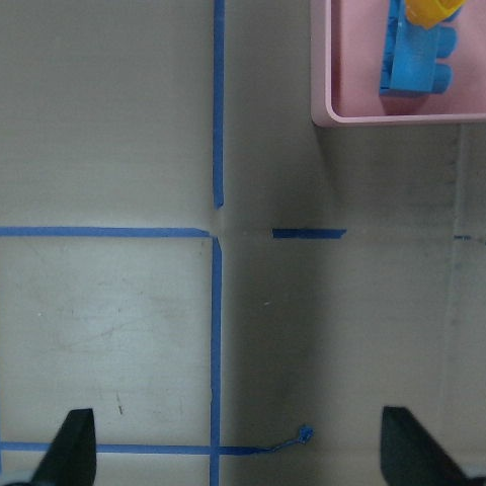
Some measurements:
In this picture, the blue block is left of the gripper or right?
Answer:
right
How far should the end effector advance along its axis to be level with the blue block, in m? No need to be exact. Digits only.
Answer:
0.28
From what the wrist cam shows, up or down to be dead-on the blue block?
Answer:
up
